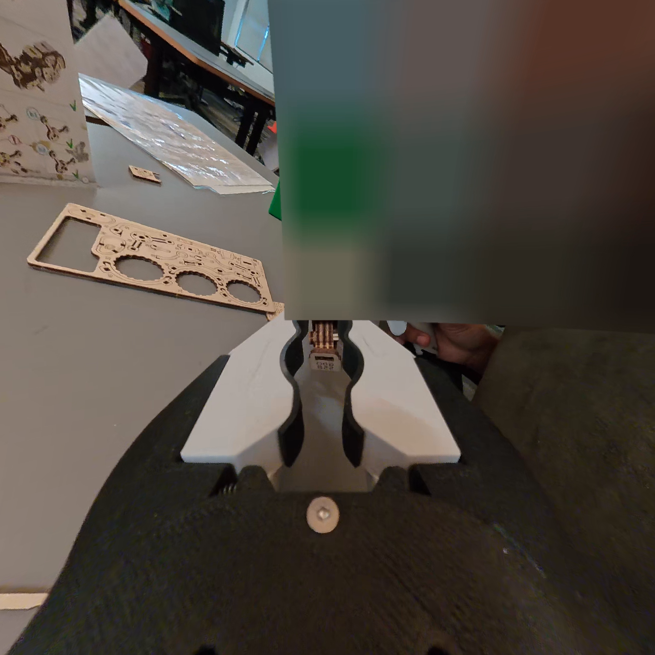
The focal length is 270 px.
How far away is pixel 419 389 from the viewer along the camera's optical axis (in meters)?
0.081

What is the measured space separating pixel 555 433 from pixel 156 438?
207 millimetres

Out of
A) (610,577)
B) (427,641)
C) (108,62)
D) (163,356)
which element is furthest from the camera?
(108,62)

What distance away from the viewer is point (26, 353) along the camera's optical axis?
13.9cm

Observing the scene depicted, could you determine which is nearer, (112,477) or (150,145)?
(112,477)

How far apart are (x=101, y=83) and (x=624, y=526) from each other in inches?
30.51

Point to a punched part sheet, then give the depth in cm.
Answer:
(148, 255), 22.8 cm

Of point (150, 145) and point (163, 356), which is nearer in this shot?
point (163, 356)

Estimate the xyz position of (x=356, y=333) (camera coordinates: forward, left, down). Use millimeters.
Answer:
(106, -11, 2)

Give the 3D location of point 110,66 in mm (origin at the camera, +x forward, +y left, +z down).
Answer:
(1763, 1391, -1678)

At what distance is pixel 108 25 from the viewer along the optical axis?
1693 mm

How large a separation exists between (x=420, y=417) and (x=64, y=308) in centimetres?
20.7

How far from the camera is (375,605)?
0.132ft

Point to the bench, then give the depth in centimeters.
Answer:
(106, 372), 15.2 centimeters

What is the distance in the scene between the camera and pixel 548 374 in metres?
0.189

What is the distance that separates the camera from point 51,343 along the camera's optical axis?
148 mm

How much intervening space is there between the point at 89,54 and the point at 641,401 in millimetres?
2846

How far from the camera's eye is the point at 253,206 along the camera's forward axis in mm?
427

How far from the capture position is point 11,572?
93 millimetres
